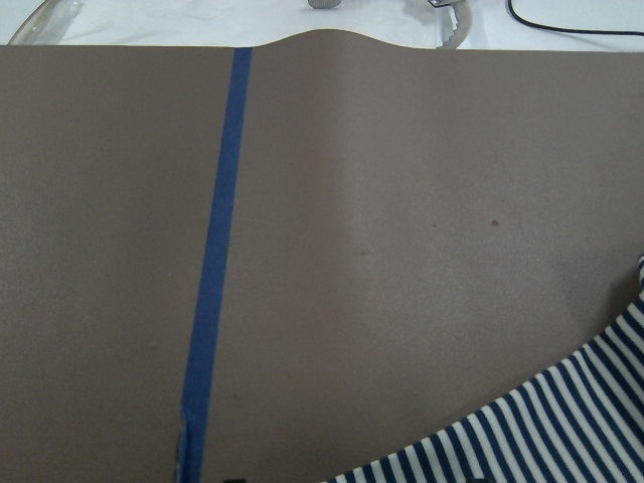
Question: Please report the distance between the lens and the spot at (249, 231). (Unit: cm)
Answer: ~20 centimetres

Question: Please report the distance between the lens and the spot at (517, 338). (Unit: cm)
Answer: ~18 centimetres

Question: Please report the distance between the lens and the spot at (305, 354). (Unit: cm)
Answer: ~18 centimetres

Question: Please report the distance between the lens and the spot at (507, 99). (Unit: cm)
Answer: ~25 centimetres

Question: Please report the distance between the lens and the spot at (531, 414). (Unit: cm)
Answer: ~17 centimetres

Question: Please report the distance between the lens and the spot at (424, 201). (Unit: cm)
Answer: ~21 centimetres

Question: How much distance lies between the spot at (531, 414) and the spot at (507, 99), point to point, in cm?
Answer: ~16 centimetres

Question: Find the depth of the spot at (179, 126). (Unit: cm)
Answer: ~24 centimetres

